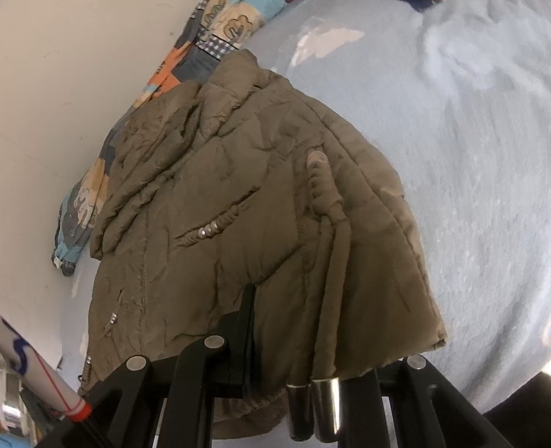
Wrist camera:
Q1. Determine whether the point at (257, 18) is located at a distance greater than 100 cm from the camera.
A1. nope

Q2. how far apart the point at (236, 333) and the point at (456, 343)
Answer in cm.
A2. roughly 11.8 cm

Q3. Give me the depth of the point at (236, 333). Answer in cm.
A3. roughly 8.3 cm

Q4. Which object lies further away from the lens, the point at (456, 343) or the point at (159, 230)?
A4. the point at (159, 230)

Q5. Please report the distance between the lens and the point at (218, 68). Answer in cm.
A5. roughly 39.1 cm

